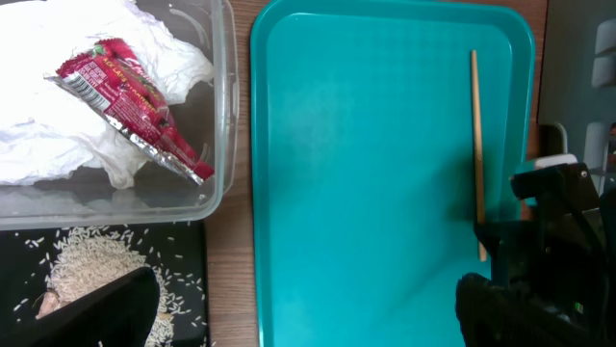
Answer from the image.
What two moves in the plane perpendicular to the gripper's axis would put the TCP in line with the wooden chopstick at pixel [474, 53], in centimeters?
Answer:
You'd move 17.8 centimeters to the right and 4.2 centimeters up.
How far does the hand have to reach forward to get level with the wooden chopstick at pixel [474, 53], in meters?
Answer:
Around 0.287 meters forward.
